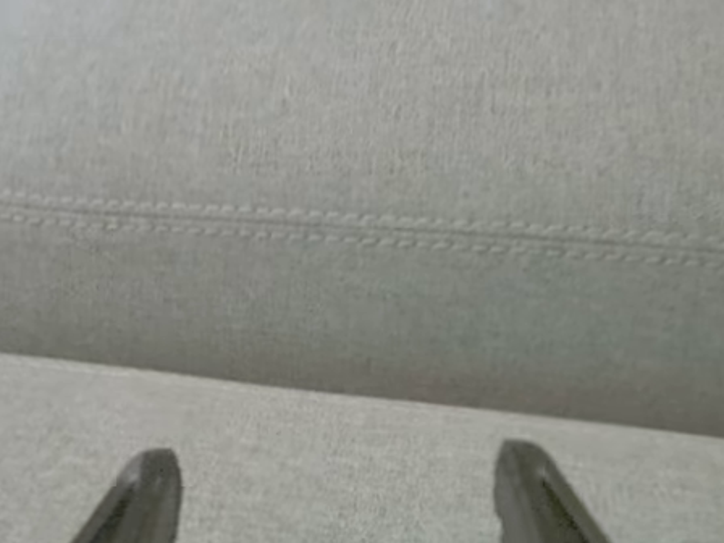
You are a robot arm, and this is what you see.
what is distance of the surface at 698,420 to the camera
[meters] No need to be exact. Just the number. 0.30
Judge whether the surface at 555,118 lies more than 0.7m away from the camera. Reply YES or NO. NO
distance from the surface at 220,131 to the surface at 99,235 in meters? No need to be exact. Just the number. 0.06
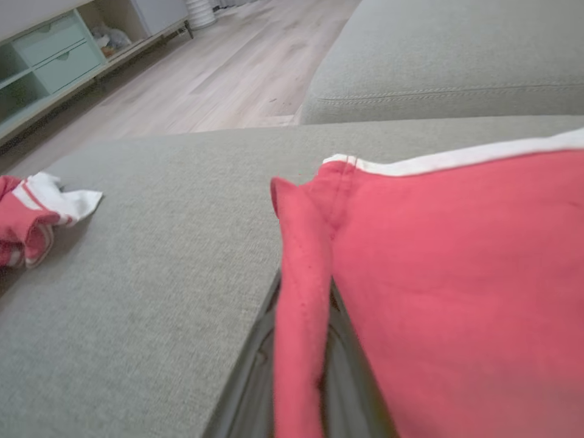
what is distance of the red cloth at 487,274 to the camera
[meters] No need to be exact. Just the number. 0.13
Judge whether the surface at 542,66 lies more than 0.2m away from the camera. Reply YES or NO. YES
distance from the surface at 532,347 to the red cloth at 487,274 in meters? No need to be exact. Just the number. 0.03
